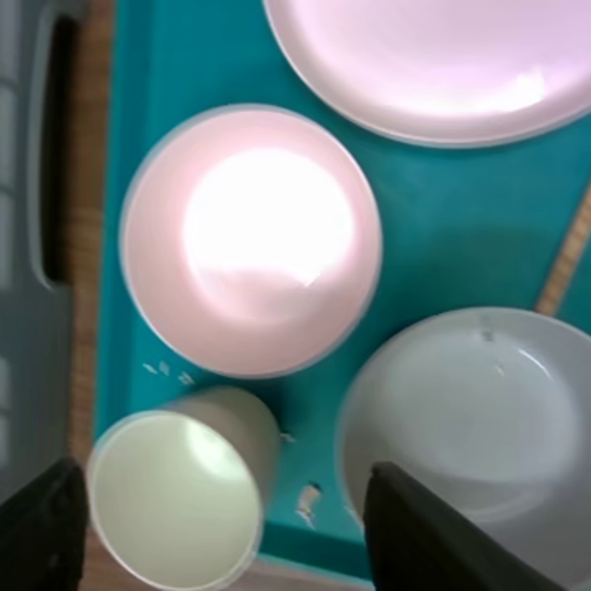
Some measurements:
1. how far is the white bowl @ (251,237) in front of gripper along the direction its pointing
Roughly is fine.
approximately 19cm
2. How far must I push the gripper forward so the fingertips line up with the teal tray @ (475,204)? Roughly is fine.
approximately 17cm
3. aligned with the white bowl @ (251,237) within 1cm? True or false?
false
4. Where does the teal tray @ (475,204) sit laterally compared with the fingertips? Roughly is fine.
right 12cm
